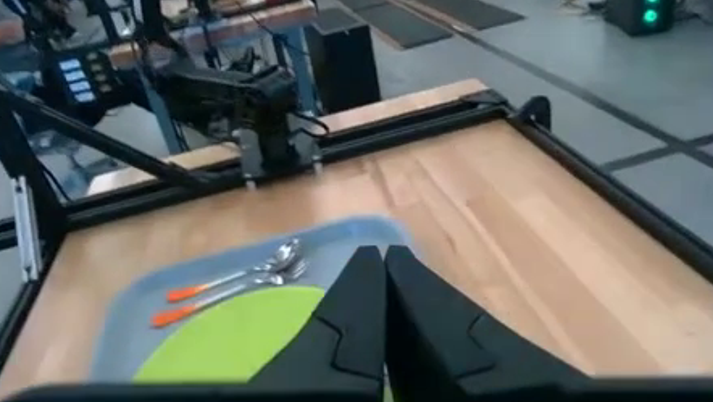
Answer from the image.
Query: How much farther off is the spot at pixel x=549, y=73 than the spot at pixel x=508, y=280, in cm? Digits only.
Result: 262.9
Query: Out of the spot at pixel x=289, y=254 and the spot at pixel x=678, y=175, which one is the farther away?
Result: spot at pixel x=678, y=175
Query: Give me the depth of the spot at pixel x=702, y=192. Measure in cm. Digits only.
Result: 197.7
